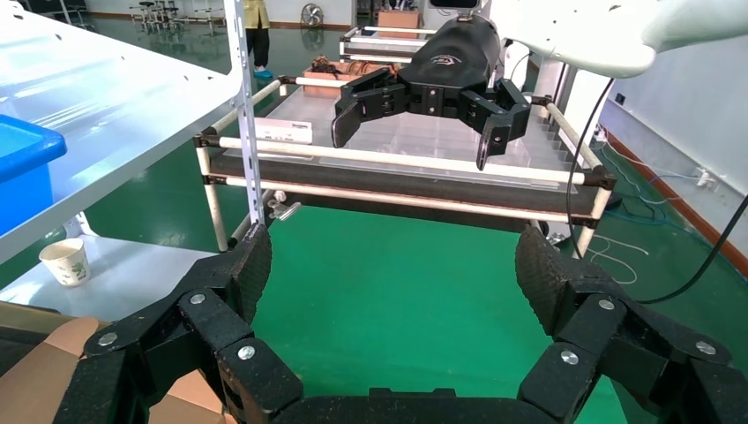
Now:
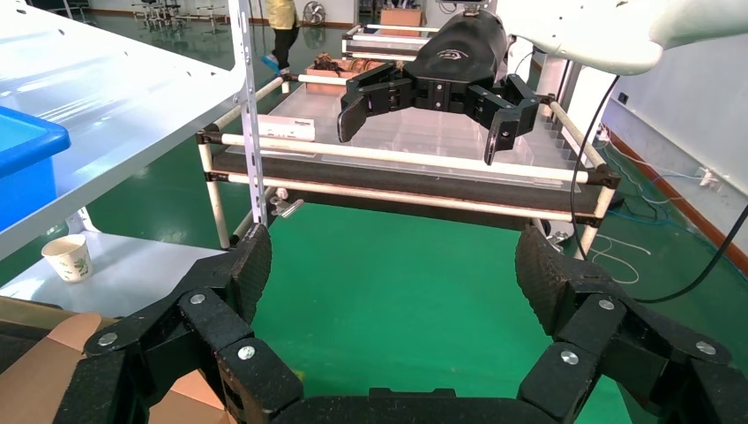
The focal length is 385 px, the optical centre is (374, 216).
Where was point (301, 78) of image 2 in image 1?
[298, 80]
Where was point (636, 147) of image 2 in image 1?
[633, 147]
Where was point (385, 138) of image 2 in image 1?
[382, 140]
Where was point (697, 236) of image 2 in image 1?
[694, 236]
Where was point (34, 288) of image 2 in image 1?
[32, 292]
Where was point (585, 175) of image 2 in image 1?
[581, 176]
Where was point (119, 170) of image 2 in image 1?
[116, 176]
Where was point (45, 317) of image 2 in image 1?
[43, 322]
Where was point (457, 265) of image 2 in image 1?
[454, 267]
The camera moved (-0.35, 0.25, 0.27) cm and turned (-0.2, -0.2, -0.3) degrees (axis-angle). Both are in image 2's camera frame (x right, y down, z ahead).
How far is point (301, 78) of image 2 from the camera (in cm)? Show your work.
In image 1: (298, 80)
Lens distortion: small
With the camera's turn undone = (298, 80) rotated by (0.2, 0.2, 0.3) degrees = (300, 78)
Disparity in x = 300 - 301 = -1 px, too small to triangulate
Depth by eye ≈ 165.1 cm
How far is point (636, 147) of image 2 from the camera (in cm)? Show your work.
In image 1: (633, 147)
Lens distortion: small
With the camera's turn undone = (633, 147) rotated by (0.2, 0.2, 0.3) degrees = (635, 147)
Disparity in x = 635 - 636 = -1 px, too small to triangulate
Depth by eye ≈ 317.9 cm
